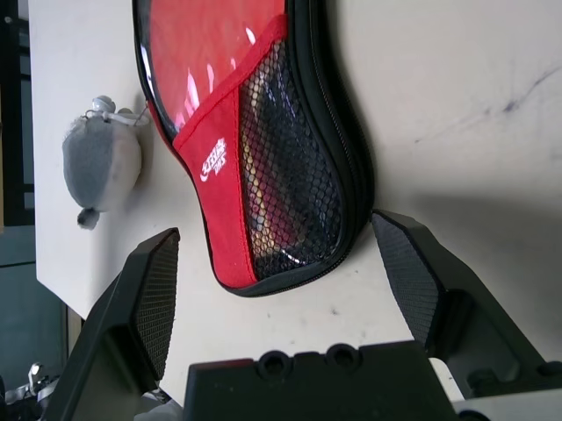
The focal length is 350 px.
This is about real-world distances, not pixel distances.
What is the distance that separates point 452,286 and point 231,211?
0.139m

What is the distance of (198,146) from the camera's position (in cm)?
21.7

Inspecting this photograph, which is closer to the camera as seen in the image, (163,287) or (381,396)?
(381,396)

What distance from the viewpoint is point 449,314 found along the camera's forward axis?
83 mm

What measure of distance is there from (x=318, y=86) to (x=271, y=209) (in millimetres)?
65

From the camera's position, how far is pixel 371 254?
0.166 m

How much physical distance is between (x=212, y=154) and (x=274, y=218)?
5.9cm

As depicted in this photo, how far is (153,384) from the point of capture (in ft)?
0.299

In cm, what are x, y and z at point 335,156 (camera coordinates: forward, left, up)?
(15.1, -2.6, 2.3)

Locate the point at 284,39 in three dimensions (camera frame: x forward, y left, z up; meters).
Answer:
(0.158, -0.004, 0.079)

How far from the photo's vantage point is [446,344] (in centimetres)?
8.7

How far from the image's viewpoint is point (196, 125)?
216mm

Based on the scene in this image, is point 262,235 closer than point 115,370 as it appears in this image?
No

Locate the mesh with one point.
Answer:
(285, 158)

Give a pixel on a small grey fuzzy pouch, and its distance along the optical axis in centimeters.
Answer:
[102, 161], 28.1 centimeters

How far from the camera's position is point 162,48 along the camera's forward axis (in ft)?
0.781

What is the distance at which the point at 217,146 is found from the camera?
20.2 cm

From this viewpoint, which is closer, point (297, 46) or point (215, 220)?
point (297, 46)

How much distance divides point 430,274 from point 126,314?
7.3 cm
